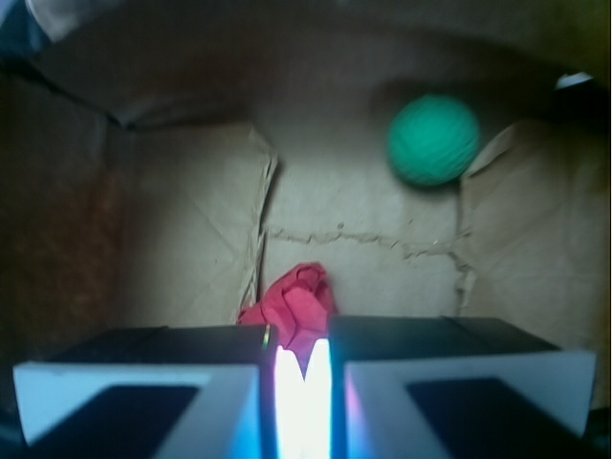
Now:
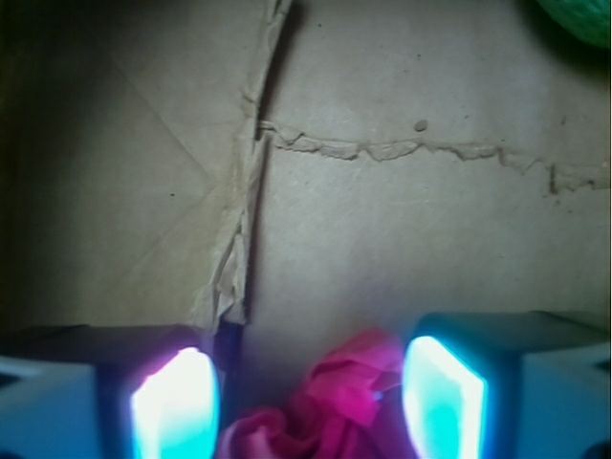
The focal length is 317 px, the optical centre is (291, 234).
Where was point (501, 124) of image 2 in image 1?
[379, 224]
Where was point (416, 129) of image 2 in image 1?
[338, 227]
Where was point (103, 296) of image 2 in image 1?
[176, 316]
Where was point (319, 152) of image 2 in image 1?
[291, 239]
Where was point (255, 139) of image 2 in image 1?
[259, 234]
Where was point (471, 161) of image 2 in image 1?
[365, 243]
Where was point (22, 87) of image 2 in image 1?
[121, 196]
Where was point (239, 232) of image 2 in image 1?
[252, 281]
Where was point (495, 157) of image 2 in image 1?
[376, 241]
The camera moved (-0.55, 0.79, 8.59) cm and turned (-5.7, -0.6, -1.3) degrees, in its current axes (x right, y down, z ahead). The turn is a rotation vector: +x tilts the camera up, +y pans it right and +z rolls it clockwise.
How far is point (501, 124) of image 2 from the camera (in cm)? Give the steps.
In image 1: (379, 224)
Lens distortion: too large to triangulate
Depth ≈ 7.7 cm
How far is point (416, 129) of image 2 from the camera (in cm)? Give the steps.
In image 1: (338, 227)
Lens distortion: small
With the camera's turn undone = (338, 227) rotated by (5.7, 0.6, 1.3) degrees = (342, 196)
Disparity in x = 342 - 416 = -74 px
Pixels from centre = 342 - 291 = 51 px
Depth = (focal length × move right - pixels from centre × move ahead) / disparity = (317 × (-0.55) - 51 × 8.59) / (-74) = (-174.35 - 438.09) / (-74) = -612.44 / (-74) = 8.3 cm
